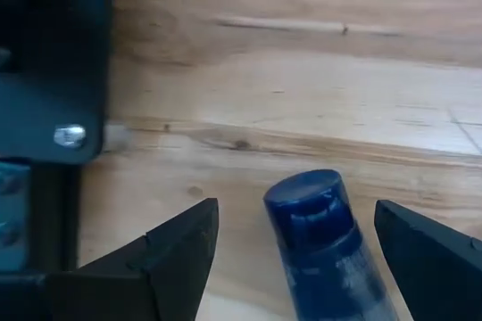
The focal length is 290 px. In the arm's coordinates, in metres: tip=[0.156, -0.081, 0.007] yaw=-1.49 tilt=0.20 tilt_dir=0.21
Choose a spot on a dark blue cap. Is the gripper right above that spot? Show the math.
Dark blue cap: pixel (307, 205)
Spot straight below the gripper: (295, 214)
Gap right in the image: about 0.004 m
Gap up in the image: about 0.007 m
Image right, in the arm's axes = (cos(yaw), sin(yaw)) = (cos(-1.49), sin(-1.49)) = (0.081, -0.997)
Image up, in the arm's axes = (-sin(yaw), cos(yaw)) = (0.997, 0.081)
Move = gap right * image right + gap up * image up = 0.004 * (0.081, -0.997) + 0.007 * (0.997, 0.081) = (0.007, -0.003) m
Goal = tip + move = (0.156, -0.081) + (0.007, -0.003) = (0.163, -0.084) m
Length of the move = sqrt(0.007^2 + (-0.003)^2) = 0.008 m
Lined up (within 0.02 m)? 0.008 < 0.02, so yes
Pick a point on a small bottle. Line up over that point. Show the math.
Small bottle: pixel (333, 276)
Spot straight below the gripper: (295, 214)
Gap right in the image: about 0.013 m
Gap up in the image: about -0.018 m
Image right, in the arm's axes = (cos(yaw), sin(yaw)) = (cos(-1.49), sin(-1.49)) = (0.081, -0.997)
Image up, in the arm's axes = (-sin(yaw), cos(yaw)) = (0.997, 0.081)
Move = gap right * image right + gap up * image up = 0.013 * (0.081, -0.997) + (-0.018) * (0.997, 0.081) = (-0.017, -0.014) m
Goal = tip + move = (0.156, -0.081) + (-0.017, -0.014) = (0.139, -0.095) m
Length of the move = sqrt((-0.017)^2 + (-0.014)^2) = 0.022 m
Lined up already (within 0.02 m)? 0.022 >= 0.02, so no
